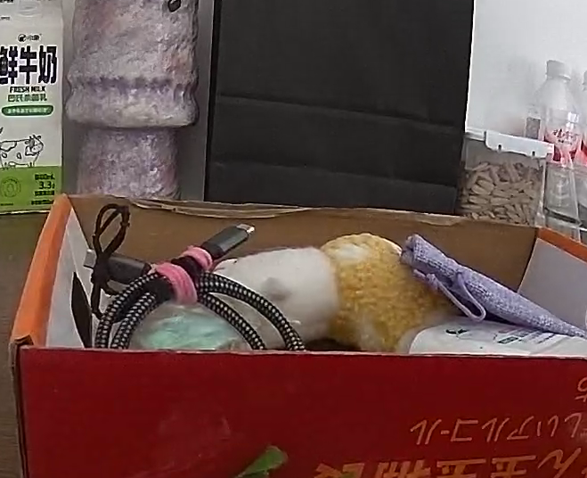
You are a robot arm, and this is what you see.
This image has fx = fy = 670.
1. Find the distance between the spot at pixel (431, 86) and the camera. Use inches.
25.9
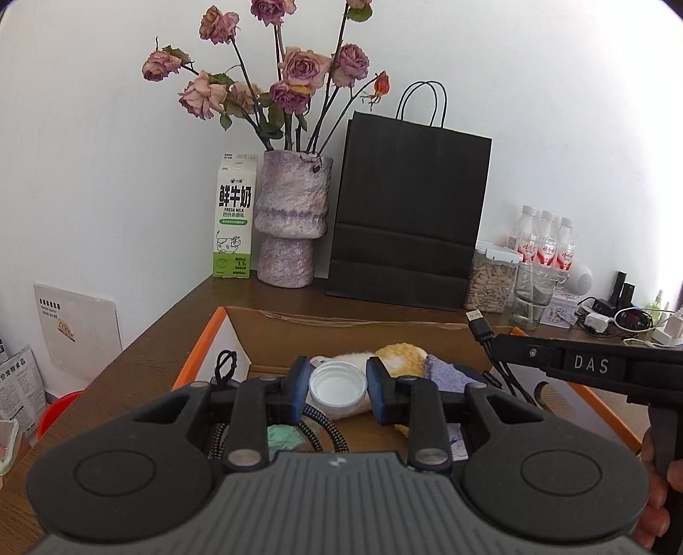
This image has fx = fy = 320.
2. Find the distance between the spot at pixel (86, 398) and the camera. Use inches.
8.6
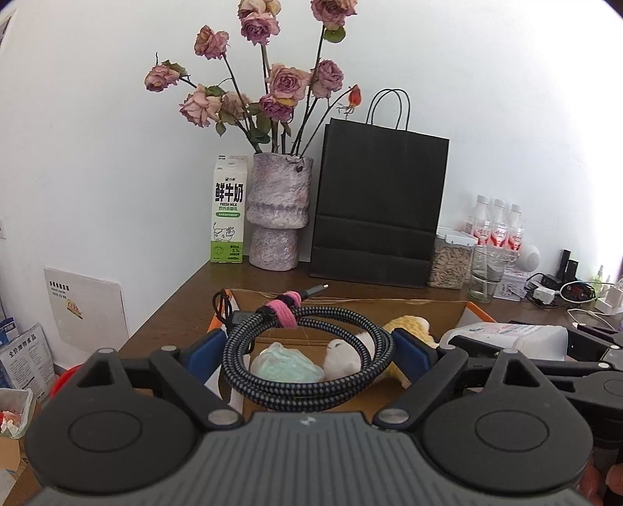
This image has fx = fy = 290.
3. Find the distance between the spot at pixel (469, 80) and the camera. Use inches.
22.2
